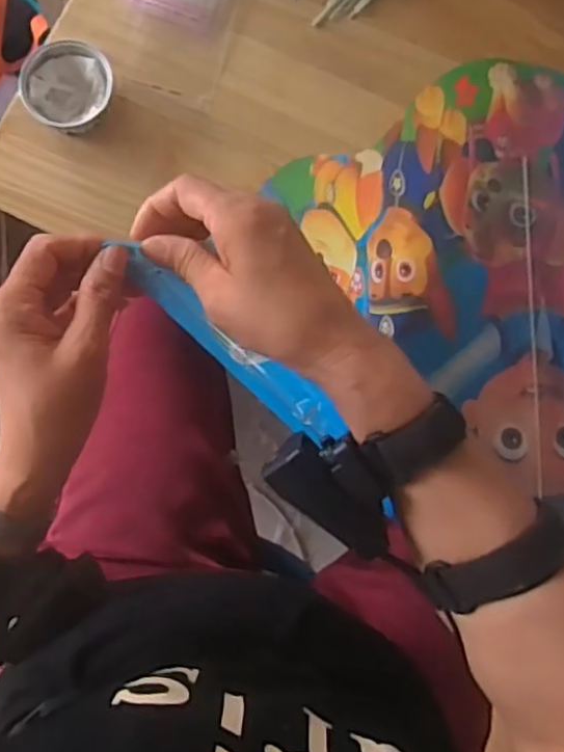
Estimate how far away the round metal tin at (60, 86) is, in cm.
62.3
